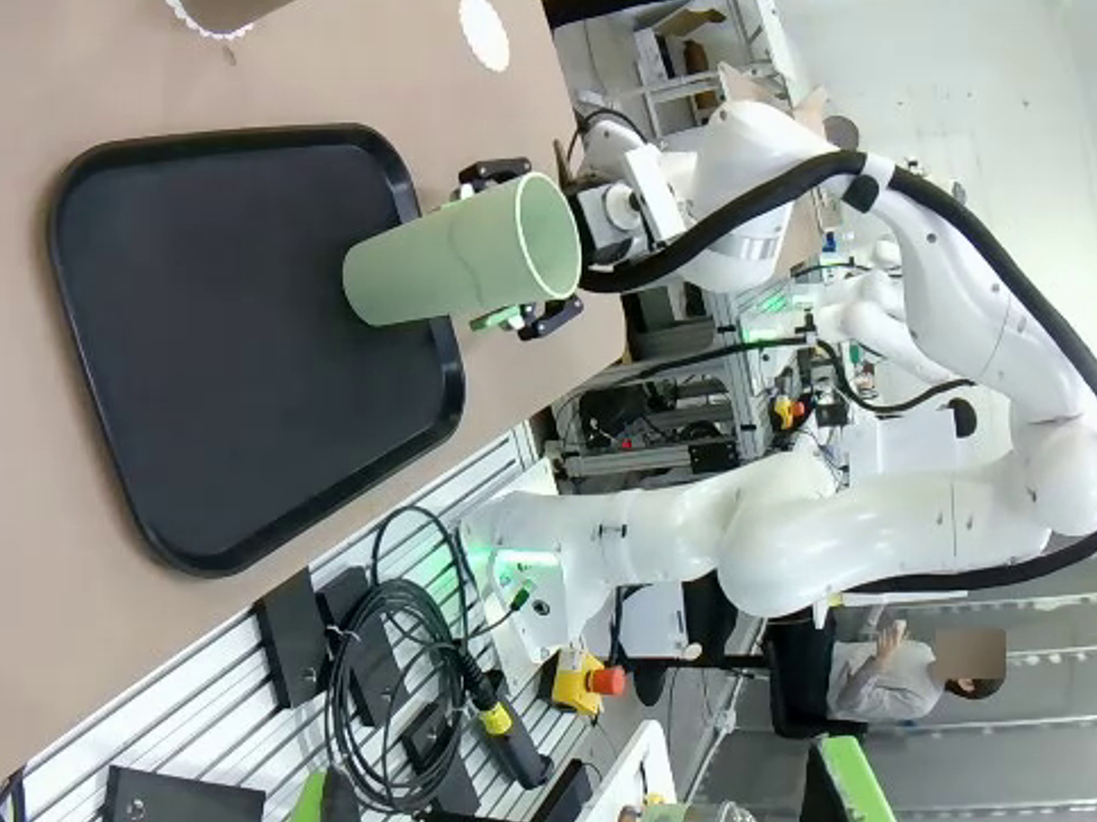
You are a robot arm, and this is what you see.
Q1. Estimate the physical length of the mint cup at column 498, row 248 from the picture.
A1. 17.1 centimeters

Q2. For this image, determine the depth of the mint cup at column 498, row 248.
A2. 50.5 centimeters

